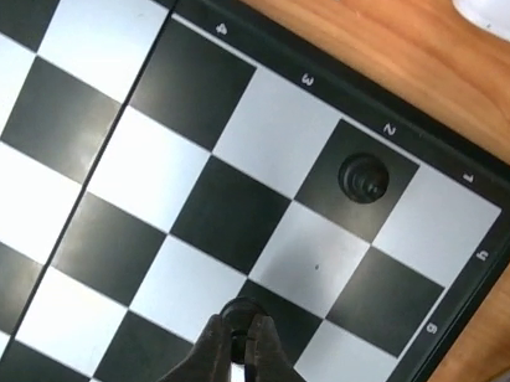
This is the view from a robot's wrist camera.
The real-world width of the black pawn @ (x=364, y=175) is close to 0.016 meters.
